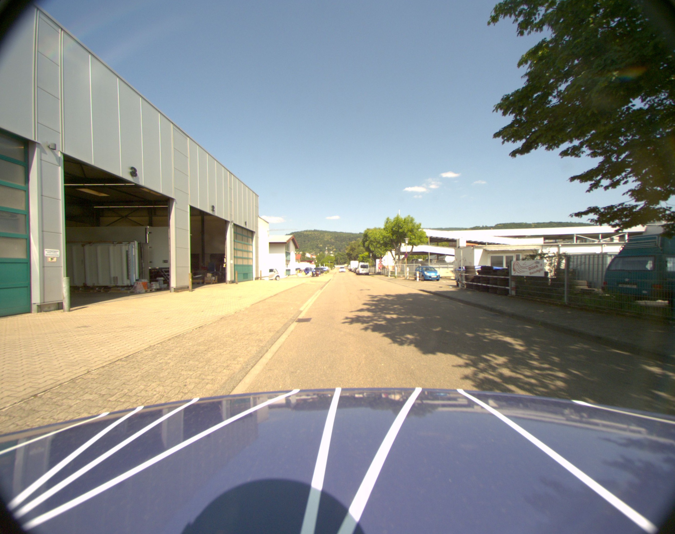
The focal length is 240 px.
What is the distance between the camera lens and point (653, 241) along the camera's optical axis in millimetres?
8109

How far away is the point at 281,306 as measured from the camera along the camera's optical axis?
32.8ft

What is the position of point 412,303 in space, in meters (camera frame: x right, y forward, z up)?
(3.19, 10.27, -1.45)

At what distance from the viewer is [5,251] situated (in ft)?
20.1

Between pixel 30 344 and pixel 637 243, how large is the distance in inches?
688

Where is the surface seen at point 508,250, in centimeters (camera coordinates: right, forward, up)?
(1504, 2101, 164)

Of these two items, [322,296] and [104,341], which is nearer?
[104,341]

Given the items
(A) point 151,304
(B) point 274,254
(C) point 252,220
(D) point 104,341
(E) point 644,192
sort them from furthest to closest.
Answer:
(B) point 274,254
(C) point 252,220
(A) point 151,304
(E) point 644,192
(D) point 104,341

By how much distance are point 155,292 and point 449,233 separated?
44002 mm

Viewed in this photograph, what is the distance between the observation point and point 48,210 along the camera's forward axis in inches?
268

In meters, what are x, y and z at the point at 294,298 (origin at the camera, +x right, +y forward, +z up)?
(-2.31, 12.32, -1.51)

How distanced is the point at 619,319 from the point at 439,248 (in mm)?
39937

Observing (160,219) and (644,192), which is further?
(160,219)

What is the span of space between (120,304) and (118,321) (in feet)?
10.6

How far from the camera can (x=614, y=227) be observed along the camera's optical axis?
7020 mm

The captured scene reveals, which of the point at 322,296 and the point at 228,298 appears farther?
the point at 322,296

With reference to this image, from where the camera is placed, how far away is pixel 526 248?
67.1 feet

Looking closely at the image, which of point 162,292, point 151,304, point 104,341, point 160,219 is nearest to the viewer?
point 104,341

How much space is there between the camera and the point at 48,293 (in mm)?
6803

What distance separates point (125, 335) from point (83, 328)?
1.55 meters

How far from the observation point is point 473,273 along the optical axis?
45.4 feet

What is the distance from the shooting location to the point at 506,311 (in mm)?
7846

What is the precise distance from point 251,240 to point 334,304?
50.1 feet
